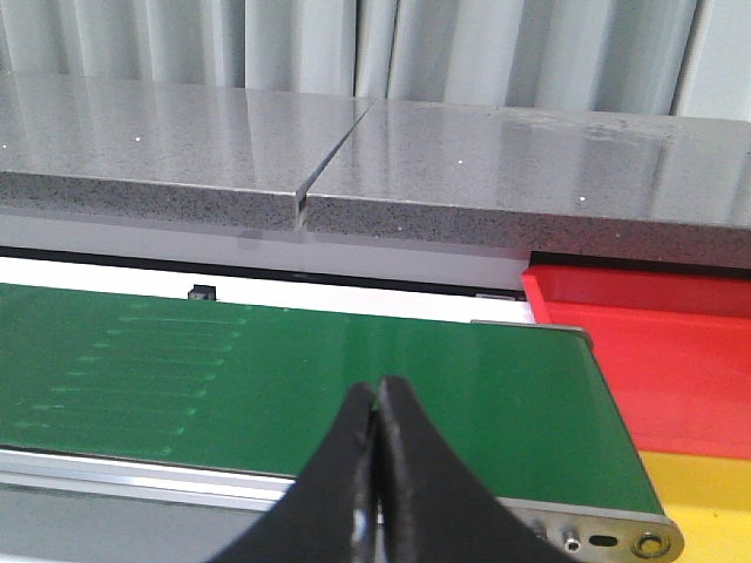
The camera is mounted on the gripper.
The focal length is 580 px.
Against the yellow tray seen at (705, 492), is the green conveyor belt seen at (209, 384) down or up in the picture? Up.
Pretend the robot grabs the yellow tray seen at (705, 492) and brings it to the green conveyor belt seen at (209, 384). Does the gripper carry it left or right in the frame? Left.
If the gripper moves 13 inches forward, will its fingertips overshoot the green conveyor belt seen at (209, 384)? Yep.
